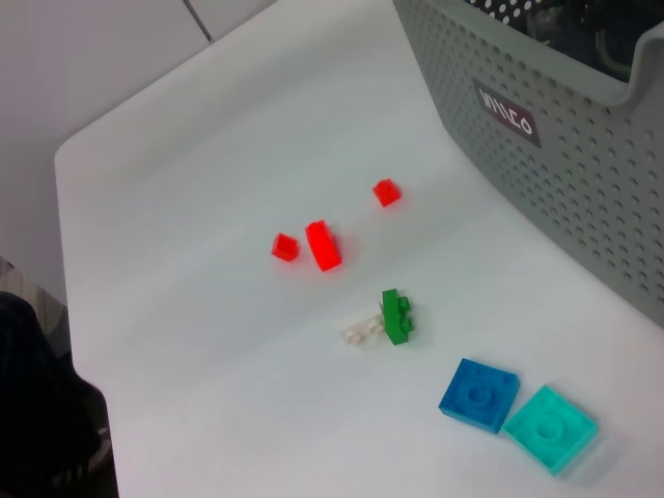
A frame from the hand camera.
The distance from the camera to pixel (144, 61) minus the distance to pixel (303, 382) comes out to 14 inches.
Checking pixel (260, 302) against pixel (414, 390), the one with less depth is pixel (414, 390).
Along the camera's viewing axis, pixel (73, 119) is 30 inches out.
